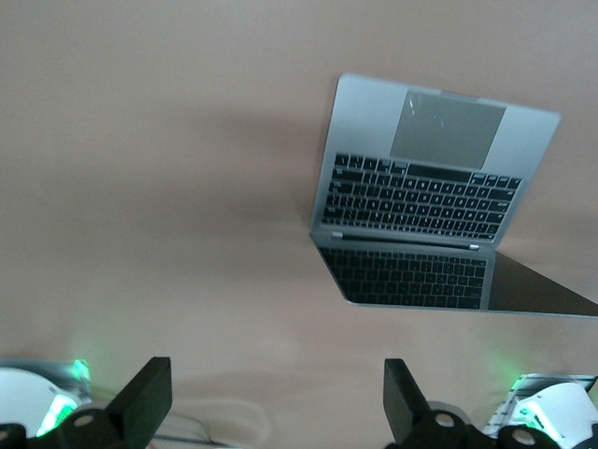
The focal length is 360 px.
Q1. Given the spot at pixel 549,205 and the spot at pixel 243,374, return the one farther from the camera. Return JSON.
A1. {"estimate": "spot at pixel 243,374"}

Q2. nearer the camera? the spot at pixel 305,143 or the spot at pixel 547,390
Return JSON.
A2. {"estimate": "spot at pixel 305,143"}

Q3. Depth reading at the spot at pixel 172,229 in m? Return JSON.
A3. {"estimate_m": 0.482}

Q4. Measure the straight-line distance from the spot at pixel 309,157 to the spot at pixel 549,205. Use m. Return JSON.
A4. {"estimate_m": 0.375}

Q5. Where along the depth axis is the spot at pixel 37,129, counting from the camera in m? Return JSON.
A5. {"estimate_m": 0.403}

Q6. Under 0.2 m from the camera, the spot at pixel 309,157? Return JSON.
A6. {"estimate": false}

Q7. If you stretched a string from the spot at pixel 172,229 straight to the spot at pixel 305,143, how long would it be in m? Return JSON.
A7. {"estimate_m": 0.209}

